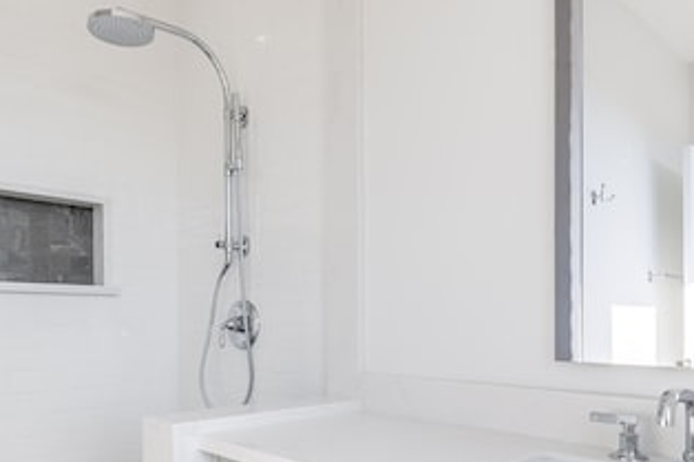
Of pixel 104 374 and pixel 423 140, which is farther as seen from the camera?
pixel 104 374

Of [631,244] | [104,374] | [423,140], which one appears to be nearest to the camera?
[631,244]

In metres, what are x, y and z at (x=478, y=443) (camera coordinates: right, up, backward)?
(0.28, -0.48, -1.34)

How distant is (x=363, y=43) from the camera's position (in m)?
1.94

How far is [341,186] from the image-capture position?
1919 millimetres

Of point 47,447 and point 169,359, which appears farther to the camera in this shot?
point 169,359

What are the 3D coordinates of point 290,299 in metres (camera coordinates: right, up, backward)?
(-0.21, -0.25, -2.03)

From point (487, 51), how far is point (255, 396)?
1.32 m

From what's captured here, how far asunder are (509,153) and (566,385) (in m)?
0.57

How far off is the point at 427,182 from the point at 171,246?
1.25m

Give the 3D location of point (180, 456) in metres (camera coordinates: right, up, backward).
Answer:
(-0.38, -0.51, -1.24)

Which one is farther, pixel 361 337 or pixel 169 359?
pixel 169 359

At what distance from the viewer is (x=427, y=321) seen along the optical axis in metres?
1.67

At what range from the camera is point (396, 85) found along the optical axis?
183 cm

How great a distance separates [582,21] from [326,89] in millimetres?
781

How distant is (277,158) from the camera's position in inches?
84.5

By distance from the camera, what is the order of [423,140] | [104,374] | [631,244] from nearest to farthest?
[631,244] < [423,140] < [104,374]

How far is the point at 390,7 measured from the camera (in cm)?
188

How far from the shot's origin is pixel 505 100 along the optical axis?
63.4 inches

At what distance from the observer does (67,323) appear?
2075mm

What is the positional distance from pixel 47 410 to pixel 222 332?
0.71 m

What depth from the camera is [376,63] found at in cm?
189

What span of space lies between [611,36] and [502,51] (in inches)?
9.3
